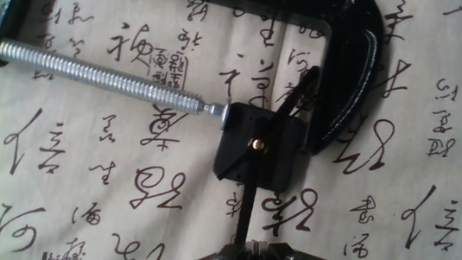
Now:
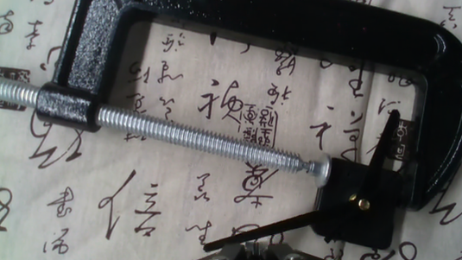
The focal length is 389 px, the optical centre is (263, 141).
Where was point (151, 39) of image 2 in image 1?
out of view
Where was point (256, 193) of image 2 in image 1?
[163, 137]
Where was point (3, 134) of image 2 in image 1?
out of view
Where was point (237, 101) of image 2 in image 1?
[147, 45]
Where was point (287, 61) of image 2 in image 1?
[200, 8]
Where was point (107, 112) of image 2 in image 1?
[9, 46]
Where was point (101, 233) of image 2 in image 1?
[6, 169]
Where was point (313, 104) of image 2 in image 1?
[223, 51]
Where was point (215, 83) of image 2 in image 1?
[126, 26]
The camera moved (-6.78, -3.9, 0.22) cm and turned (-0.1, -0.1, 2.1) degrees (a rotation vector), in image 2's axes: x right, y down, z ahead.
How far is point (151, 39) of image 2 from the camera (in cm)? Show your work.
Same point in image 1: out of view, so can't triangulate
Depth ≈ 28.8 cm
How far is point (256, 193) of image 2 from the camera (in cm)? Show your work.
Same point in image 1: (163, 137)
Lens distortion: small
Without the rotation = (163, 137) rotated by (0.1, 0.1, -2.1) degrees = (164, 140)
Parallax in x = 164 − 256 = -92 px
Pixels from centre = 164 − 263 = -99 px
Depth = (focal length × move right − pixels from centre × move ahead) / parallax = (389 × (-6.78) − (-99) × 0.22) / (-92) = (-2637.42 − (-21.78)) / (-92) = -2615.64 / (-92) = 28.4 cm
